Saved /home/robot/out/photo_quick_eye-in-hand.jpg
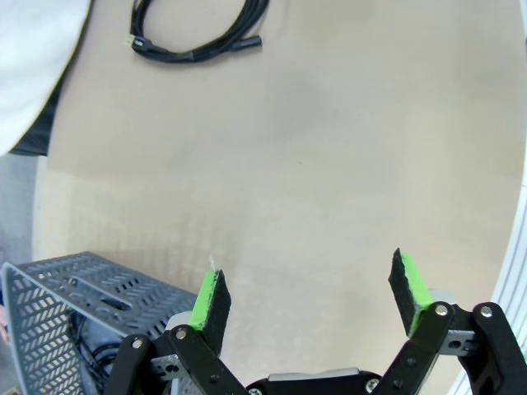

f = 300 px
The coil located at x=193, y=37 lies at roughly 29.6 centimeters from the camera.
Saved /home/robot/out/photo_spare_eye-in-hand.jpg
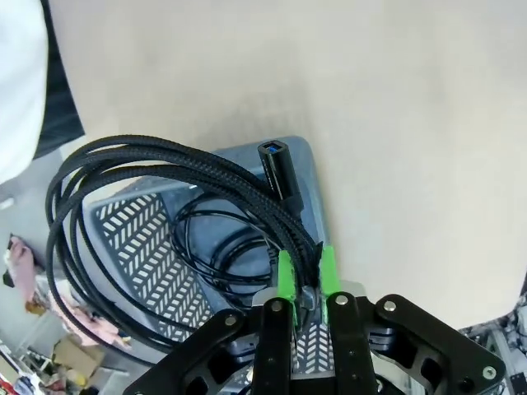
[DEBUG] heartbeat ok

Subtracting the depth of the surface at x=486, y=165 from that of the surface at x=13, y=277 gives 149.7 centimeters.
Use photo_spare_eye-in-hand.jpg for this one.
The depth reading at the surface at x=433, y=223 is 32.9 centimeters.
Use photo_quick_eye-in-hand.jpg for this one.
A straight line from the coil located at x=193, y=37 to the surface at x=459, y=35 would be 30.2 centimeters long.
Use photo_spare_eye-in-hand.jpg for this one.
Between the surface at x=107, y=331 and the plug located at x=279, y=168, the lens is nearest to the plug located at x=279, y=168.
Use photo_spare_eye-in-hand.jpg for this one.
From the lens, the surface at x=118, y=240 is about 29.6 centimeters away.
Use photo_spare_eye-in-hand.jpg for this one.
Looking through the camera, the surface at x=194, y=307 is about 41.3 centimeters away.
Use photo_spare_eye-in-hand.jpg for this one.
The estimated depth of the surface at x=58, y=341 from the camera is 229.0 centimeters.
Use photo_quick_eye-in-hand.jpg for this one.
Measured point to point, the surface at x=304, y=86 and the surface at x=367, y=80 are 6.5 centimeters apart.
